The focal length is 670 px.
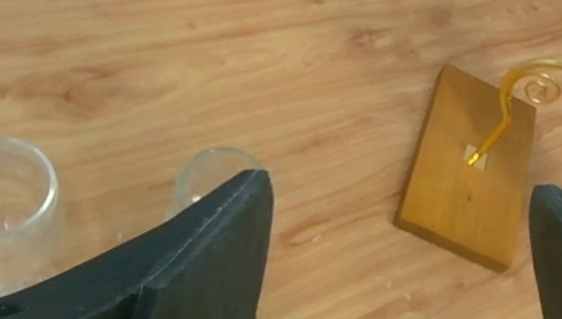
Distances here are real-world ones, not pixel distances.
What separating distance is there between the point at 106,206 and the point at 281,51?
0.24 meters

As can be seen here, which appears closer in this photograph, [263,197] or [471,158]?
[263,197]

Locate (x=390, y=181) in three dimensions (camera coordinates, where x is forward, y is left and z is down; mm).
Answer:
(657, -110, 22)

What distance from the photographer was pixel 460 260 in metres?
0.63

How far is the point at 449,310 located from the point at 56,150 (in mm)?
367

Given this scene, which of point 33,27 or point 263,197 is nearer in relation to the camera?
point 263,197

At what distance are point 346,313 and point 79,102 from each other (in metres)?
0.29

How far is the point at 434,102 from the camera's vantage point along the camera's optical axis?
0.70 meters

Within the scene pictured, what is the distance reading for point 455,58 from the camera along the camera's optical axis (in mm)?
765

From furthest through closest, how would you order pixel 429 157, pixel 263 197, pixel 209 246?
pixel 429 157 > pixel 263 197 > pixel 209 246

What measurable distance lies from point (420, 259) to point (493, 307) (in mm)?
82

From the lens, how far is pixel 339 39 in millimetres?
734

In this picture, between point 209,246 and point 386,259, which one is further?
point 386,259

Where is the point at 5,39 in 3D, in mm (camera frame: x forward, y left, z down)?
(633, 239, -108)

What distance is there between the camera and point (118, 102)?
0.63 m

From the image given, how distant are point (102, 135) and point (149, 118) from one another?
0.139 ft

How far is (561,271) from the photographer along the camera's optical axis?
0.11 meters

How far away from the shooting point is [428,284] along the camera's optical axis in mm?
613

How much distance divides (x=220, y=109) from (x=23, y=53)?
0.18 metres

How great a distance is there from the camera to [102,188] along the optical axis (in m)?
0.59

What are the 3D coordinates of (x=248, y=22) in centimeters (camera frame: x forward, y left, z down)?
(71.3, 3.2, -14.5)

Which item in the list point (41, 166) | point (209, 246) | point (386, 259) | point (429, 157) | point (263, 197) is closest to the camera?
point (209, 246)

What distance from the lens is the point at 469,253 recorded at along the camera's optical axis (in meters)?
0.62
